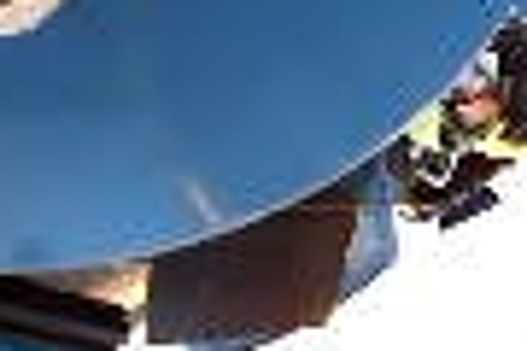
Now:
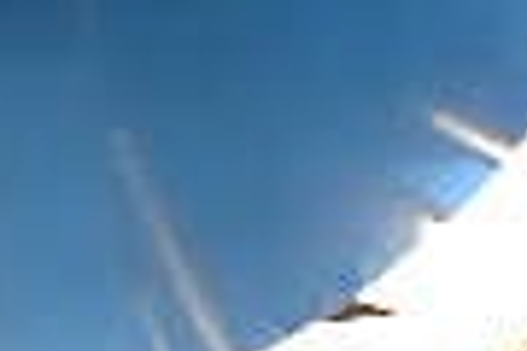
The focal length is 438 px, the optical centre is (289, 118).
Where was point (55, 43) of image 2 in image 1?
out of view
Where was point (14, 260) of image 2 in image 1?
[130, 60]
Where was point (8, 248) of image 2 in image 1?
[126, 50]
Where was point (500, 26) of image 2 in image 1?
out of view
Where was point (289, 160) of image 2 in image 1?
out of view
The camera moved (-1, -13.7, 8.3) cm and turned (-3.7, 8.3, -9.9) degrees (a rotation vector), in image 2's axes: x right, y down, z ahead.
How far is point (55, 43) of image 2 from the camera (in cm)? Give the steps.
Match in image 1: out of view, so can't triangulate
Depth ≈ 14.8 cm
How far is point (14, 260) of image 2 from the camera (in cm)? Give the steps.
Match in image 1: (130, 60)
Lens distortion: too large to triangulate
Depth ≈ 16.9 cm
